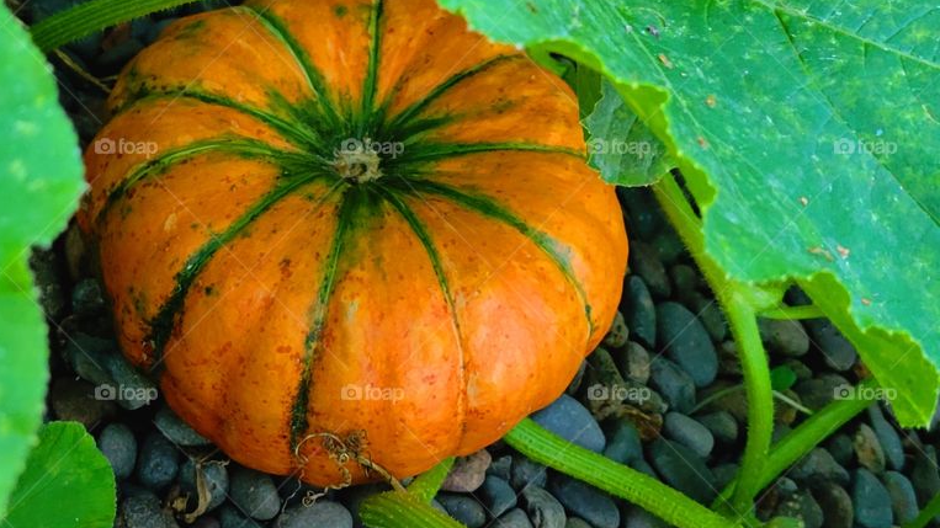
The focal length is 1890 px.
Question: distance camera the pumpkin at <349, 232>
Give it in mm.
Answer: 663

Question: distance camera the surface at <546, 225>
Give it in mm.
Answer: 668

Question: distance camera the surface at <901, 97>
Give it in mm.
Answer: 582

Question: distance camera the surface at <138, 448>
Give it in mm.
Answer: 717

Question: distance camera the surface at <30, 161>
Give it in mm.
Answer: 453

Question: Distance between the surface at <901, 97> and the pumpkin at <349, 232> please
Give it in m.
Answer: 0.193

